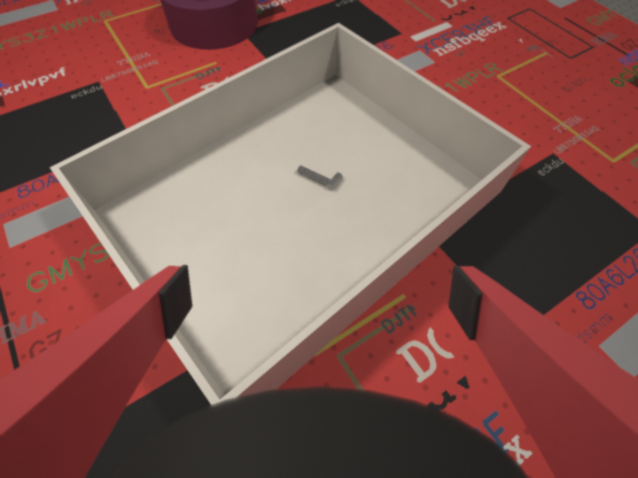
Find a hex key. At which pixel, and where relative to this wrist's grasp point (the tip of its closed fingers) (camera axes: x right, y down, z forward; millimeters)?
(321, 178), offset (2, -74, 212)

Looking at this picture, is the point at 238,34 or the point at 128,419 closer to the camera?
the point at 128,419

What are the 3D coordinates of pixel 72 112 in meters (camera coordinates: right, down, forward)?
(-0.264, -0.135, 0.413)

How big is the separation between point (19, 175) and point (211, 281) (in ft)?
0.75

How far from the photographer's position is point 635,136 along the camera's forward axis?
40.3 cm

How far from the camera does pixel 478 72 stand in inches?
17.91

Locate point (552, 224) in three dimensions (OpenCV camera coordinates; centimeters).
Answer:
(20.9, -1.3, 34.5)

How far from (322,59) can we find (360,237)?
21.0 centimetres

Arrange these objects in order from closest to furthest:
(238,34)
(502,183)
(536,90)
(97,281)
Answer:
(97,281) → (502,183) → (536,90) → (238,34)

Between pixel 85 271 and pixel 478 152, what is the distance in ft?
1.16

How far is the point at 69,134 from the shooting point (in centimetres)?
39.6

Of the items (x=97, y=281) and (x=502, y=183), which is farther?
(x=502, y=183)

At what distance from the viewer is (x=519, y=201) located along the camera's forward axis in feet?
1.17

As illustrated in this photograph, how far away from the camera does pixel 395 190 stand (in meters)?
0.36

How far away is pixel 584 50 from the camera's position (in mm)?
479

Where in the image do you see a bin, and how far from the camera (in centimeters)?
[279,219], 34.1 centimeters

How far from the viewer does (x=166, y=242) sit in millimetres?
328

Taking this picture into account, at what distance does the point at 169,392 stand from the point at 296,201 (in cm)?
18.4

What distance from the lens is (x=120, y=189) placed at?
348 millimetres
